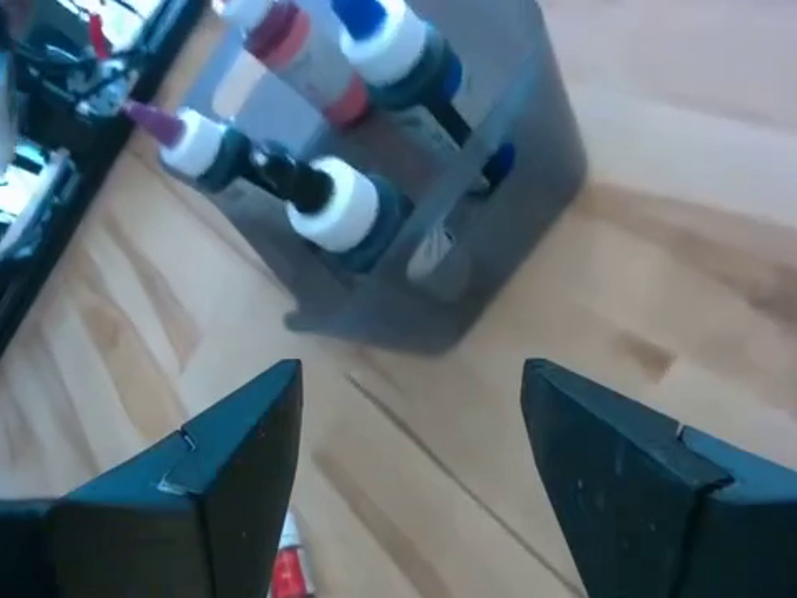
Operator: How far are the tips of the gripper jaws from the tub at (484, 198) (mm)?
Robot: 100 millimetres away.
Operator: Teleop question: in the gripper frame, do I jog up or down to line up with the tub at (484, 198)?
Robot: Go up.
